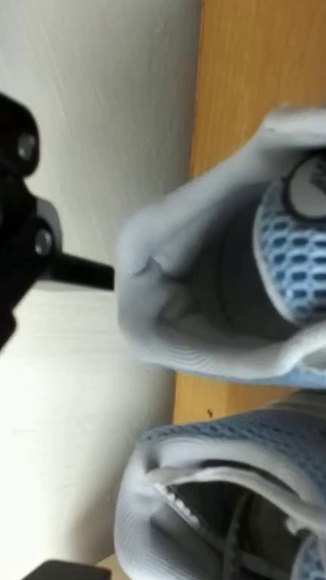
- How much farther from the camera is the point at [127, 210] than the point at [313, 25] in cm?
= 8.5
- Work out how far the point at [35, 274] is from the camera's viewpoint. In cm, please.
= 11.5
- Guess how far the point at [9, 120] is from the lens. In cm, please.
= 10.6
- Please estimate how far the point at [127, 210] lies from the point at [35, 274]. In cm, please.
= 23.1
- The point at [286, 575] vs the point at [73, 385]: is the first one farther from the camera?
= no
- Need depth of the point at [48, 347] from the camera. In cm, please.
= 31.9
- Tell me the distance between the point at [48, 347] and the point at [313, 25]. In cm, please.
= 21.1
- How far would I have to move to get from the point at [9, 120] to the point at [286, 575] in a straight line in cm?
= 16.6
